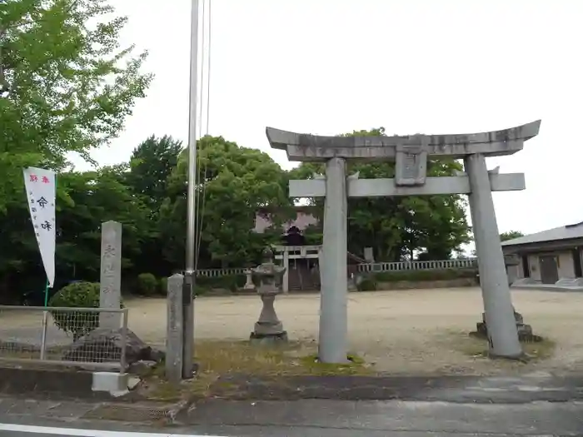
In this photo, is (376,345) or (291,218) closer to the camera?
(376,345)

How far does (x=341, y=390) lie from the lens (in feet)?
18.1

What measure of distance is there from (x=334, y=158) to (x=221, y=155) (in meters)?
21.5

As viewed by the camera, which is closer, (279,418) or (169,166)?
(279,418)

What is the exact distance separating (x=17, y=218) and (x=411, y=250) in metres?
25.0

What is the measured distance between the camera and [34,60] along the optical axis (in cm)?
735

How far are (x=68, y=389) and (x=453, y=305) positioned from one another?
14.8 metres

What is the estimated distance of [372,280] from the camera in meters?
28.0

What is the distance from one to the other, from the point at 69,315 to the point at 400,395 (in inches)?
184

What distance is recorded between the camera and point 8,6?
7246 millimetres

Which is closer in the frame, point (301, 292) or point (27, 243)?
point (27, 243)

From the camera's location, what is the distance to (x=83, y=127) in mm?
8391

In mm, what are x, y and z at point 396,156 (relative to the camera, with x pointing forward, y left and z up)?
(7691, -1831, 1094)

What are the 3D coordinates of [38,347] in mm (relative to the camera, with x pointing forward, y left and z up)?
(6121, 3524, -1800)

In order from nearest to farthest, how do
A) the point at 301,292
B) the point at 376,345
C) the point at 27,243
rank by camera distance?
1. the point at 376,345
2. the point at 27,243
3. the point at 301,292

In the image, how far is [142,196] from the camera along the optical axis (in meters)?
28.7

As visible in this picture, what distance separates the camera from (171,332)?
19.8ft

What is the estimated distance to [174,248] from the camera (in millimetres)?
28922

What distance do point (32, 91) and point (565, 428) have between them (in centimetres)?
910

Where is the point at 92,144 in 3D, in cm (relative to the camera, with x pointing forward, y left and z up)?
(861, 390, 145)

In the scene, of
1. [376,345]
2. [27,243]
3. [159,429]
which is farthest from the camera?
[27,243]

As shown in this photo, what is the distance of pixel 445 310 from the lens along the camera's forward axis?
49.6 feet

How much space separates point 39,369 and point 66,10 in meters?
6.36
